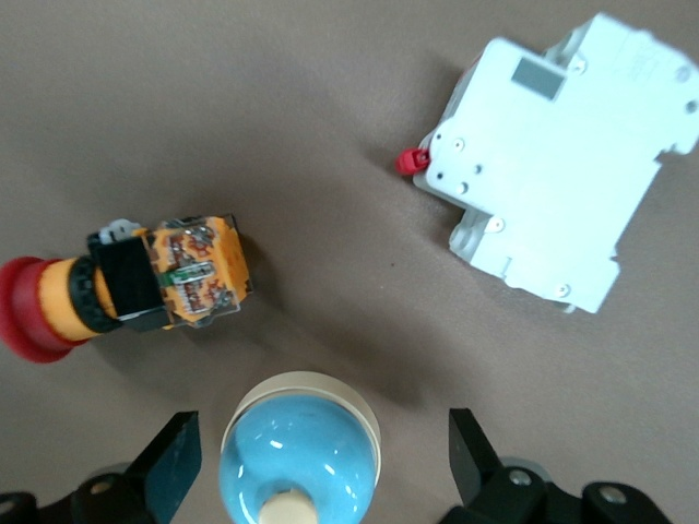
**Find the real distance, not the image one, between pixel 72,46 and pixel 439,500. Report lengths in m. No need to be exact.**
0.23 m

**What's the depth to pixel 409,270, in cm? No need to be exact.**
16 cm

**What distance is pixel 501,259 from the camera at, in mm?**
126 mm

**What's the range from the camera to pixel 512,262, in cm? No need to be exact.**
13 cm

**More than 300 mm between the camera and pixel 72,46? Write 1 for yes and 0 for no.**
0

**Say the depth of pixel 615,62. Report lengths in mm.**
115 mm

